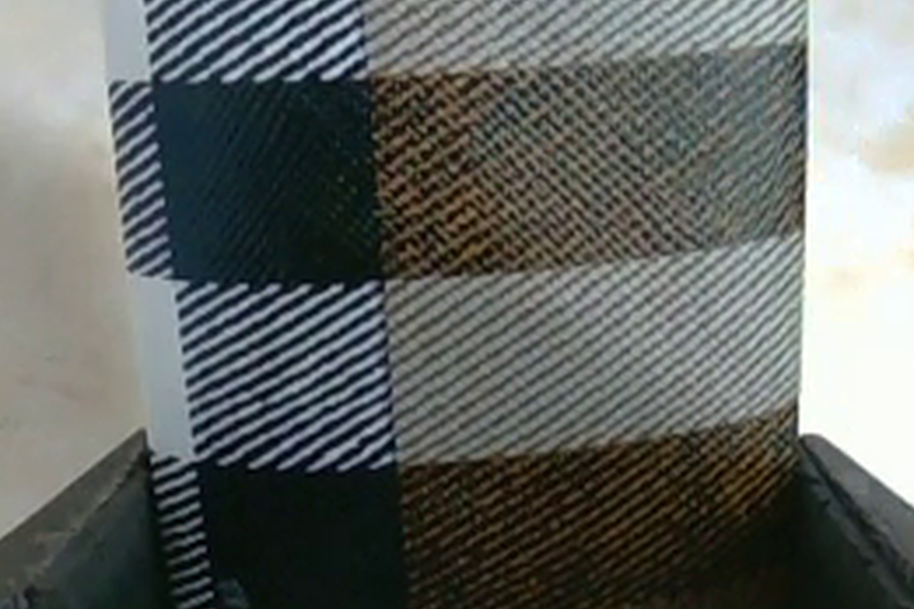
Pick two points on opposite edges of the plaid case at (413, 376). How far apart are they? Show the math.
Physical size ≈ 5.8 cm
Opposite edges: (145, 376), (796, 376)
Size in pixels = 796 - 145 = 651 px
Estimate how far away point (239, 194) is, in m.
0.110
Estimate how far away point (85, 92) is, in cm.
21.8
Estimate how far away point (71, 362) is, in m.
0.214
